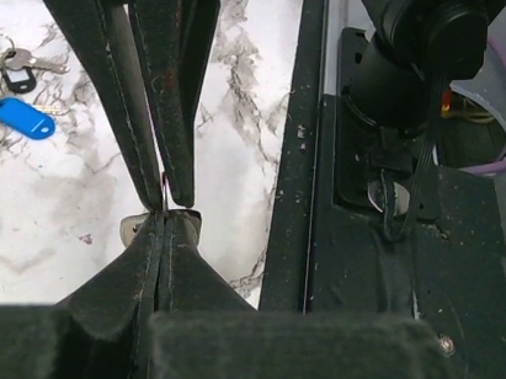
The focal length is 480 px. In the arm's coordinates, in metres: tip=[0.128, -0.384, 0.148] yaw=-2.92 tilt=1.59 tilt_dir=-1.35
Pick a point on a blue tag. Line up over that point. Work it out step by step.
Blue tag: at (9, 111)
Spot straight below the gripper: (166, 227)
Gap right in the image ≈ -0.111 m
Gap up in the image ≈ 0.170 m
Image right, in the arm's axes = (cos(yaw), sin(yaw)) = (cos(-2.92), sin(-2.92)) = (-0.976, -0.220)
Image up, in the arm's axes = (-sin(yaw), cos(yaw)) = (0.220, -0.976)
Move = gap right · image right + gap up · image up = -0.111 · (-0.976, -0.220) + 0.170 · (0.220, -0.976) = (0.146, -0.142) m
Goal = tip + move = (0.128, -0.384) + (0.146, -0.142) = (0.274, -0.526) m
Length of the move = √(0.146² + (-0.142)²) = 0.204 m
Already lined up (within 0.02 m)? 0.204 ≥ 0.02, so no
